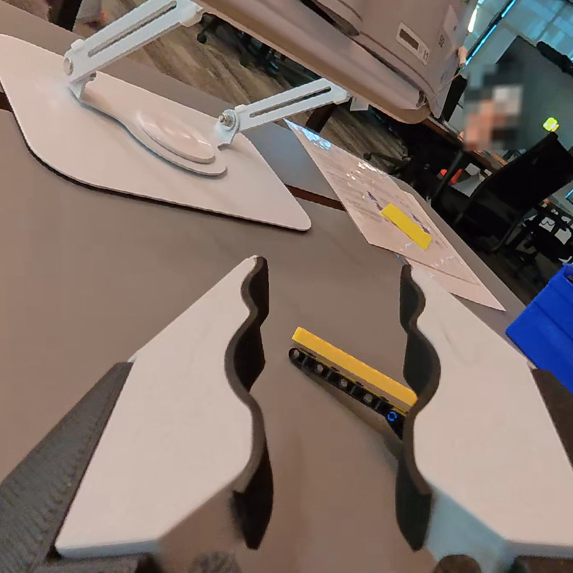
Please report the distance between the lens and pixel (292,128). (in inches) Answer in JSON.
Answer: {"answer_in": 25.8}
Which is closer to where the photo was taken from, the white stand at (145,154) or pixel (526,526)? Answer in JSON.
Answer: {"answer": "pixel (526,526)"}
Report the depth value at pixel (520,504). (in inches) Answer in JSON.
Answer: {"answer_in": 2.5}
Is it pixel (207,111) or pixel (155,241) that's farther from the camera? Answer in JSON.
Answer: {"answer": "pixel (207,111)"}
